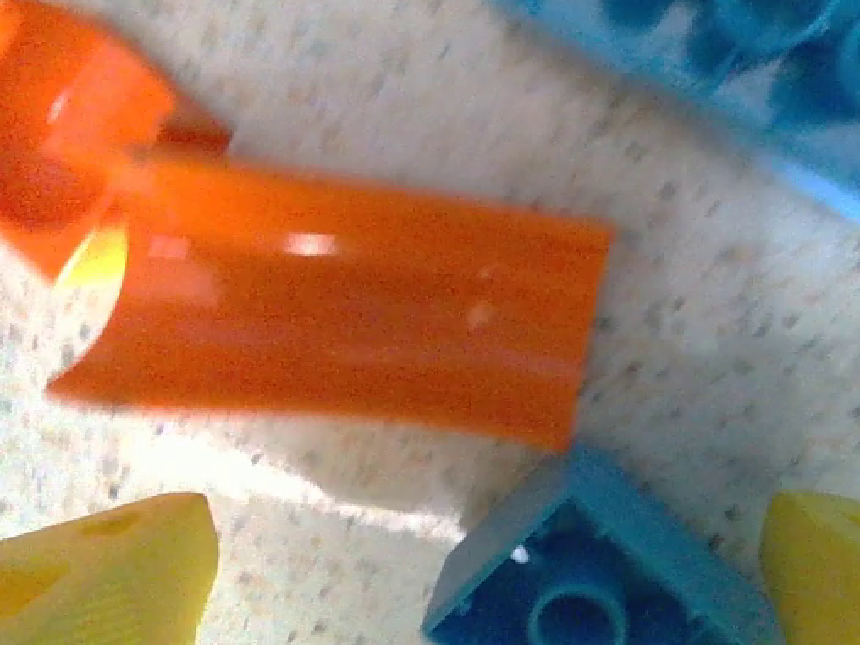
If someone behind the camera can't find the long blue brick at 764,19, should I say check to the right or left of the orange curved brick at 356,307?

Right

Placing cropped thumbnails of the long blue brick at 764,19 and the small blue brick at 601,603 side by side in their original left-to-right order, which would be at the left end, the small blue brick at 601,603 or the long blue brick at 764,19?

The small blue brick

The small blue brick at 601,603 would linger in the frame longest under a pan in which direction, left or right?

Right

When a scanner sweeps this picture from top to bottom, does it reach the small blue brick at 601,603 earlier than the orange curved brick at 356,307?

No

